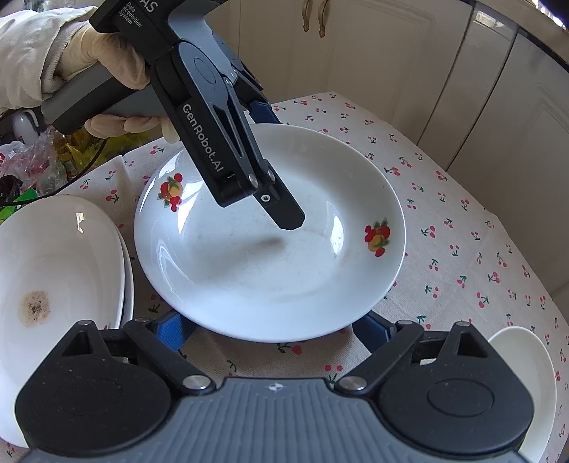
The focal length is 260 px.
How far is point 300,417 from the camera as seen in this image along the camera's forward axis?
0.046m

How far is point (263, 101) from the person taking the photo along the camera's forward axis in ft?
0.679

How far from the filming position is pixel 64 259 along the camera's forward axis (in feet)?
0.517

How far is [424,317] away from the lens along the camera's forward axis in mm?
162

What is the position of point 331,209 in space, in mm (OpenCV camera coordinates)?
(40, -25, 182)

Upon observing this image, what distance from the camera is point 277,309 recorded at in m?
0.139

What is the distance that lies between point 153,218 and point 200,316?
6.9cm

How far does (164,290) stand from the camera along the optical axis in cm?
11.5

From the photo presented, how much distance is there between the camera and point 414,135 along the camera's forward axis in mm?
488

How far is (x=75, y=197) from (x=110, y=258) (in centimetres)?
6.5

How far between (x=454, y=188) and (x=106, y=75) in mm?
335

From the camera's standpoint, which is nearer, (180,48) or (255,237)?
(180,48)

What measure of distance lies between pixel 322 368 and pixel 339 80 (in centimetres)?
65.8

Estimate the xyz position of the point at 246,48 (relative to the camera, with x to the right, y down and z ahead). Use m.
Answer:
(-0.105, -0.704, 0.761)

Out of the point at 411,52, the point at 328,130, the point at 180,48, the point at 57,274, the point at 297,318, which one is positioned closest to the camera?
the point at 180,48

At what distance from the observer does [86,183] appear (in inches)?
8.34

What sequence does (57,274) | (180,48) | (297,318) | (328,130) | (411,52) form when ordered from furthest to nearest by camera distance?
(411,52) > (328,130) > (57,274) > (297,318) > (180,48)

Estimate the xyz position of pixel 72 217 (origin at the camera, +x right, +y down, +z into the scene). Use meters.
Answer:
(-0.152, -0.020, 0.154)

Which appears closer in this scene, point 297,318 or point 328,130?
point 297,318

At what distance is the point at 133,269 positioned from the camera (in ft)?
0.550

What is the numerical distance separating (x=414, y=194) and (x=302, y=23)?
62.5 cm

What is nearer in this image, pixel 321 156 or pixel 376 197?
pixel 376 197

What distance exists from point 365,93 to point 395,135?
339 millimetres
